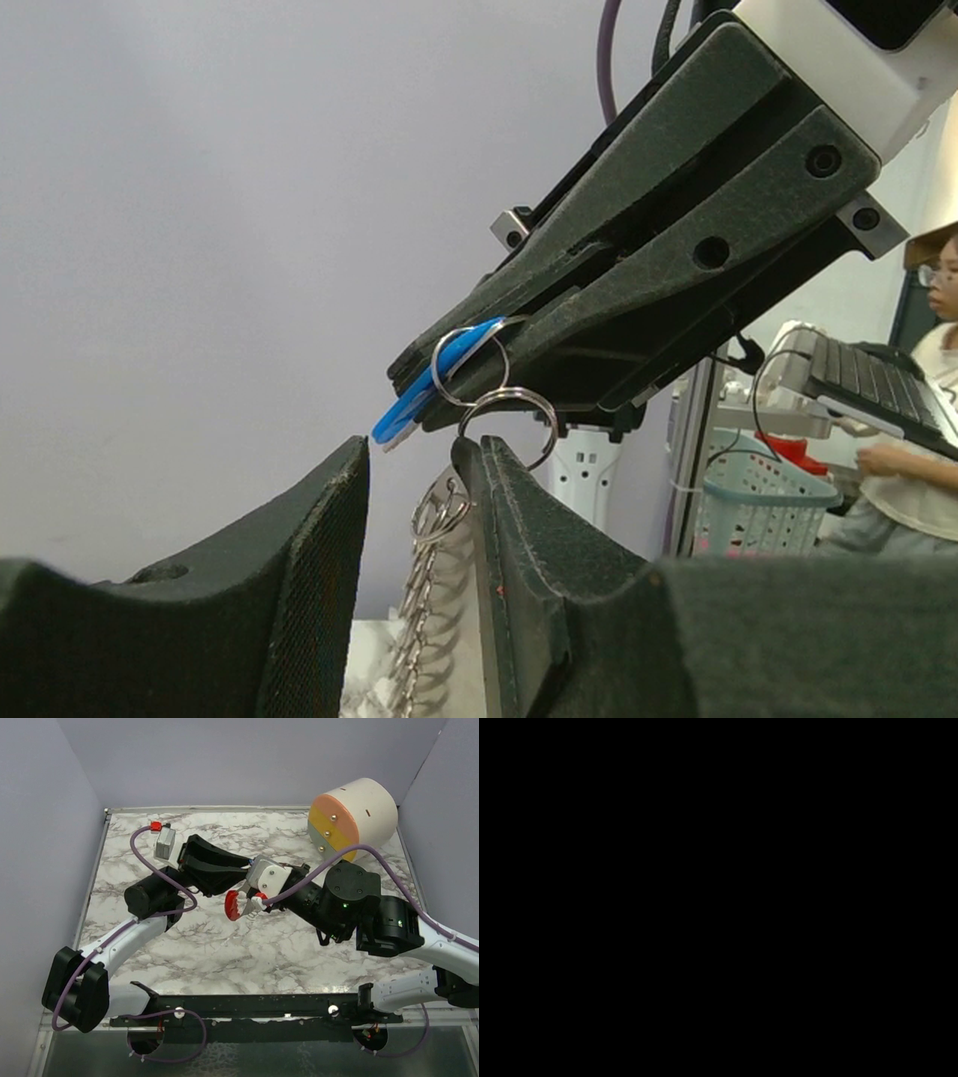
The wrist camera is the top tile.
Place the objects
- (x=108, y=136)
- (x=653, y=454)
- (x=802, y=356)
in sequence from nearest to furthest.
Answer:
(x=108, y=136), (x=802, y=356), (x=653, y=454)

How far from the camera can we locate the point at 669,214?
16.8 centimetres

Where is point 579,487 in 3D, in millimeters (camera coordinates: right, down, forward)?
(83, 107, 540)

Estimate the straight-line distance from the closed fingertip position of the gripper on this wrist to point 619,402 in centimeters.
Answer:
7.8

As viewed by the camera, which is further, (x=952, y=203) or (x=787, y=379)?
(x=952, y=203)

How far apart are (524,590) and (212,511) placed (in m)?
0.805

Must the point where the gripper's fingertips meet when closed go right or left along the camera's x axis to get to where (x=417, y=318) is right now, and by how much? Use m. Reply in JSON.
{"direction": "left", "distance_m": 0.061}

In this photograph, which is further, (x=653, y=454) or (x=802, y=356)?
(x=653, y=454)

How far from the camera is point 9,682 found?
1.22 inches

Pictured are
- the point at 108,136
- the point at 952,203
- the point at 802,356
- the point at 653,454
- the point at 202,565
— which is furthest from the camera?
the point at 952,203

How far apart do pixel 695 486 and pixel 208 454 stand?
24.25 inches

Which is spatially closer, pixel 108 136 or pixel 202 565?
pixel 202 565

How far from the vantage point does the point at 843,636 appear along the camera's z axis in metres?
0.032

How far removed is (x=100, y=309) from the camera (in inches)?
27.56

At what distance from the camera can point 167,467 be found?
755 mm

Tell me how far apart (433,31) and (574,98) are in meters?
0.174

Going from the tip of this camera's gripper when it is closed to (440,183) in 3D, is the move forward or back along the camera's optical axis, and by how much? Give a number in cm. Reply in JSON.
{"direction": "forward", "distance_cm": 59.4}

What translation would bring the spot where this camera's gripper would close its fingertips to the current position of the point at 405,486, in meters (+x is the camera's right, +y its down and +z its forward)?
(-0.079, 0.142, 0.671)

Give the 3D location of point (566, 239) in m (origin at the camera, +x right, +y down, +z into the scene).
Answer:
(0.021, -0.030, 0.160)

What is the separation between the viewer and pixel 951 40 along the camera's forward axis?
0.160m

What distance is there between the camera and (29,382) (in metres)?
0.704

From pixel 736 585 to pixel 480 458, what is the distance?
9.5cm

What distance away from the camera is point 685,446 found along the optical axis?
84.4 cm

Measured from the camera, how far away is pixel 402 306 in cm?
76.6

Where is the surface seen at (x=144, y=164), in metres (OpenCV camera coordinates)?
(-0.358, -0.209, 0.676)

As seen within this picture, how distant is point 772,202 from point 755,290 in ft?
0.128
